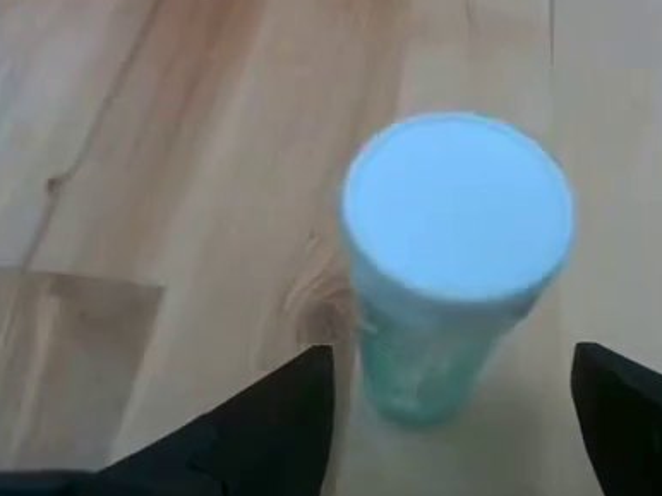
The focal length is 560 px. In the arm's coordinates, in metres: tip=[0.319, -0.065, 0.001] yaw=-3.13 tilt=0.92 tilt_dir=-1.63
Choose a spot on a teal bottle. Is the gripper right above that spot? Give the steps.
Teal bottle: at (448, 277)
Spot straight below the gripper: (460, 371)
Gap right in the picture ≈ -0.011 m
Gap up in the picture ≈ -0.014 m (measured in the arm's xy plane; from this camera angle, the point appears above the landing spot)
Picture right, in the arm's axes = (cos(yaw), sin(yaw)) = (cos(-3.13), sin(-3.13)) = (-1.000, -0.012)
Picture up, in the arm's axes = (-sin(yaw), cos(yaw)) = (0.012, -1.000)
Move = gap right · picture right + gap up · picture up = -0.011 · (-1.000, -0.012) + (-0.014) · (0.012, -1.000) = (0.011, 0.014) m
New position = tip + move = (0.319, -0.065) + (0.011, 0.014) = (0.330, -0.051) m
Distance to move = √(0.011² + 0.014²) = 0.018 m
Lined up (within 0.02 m)? 0.018 < 0.02, so yes
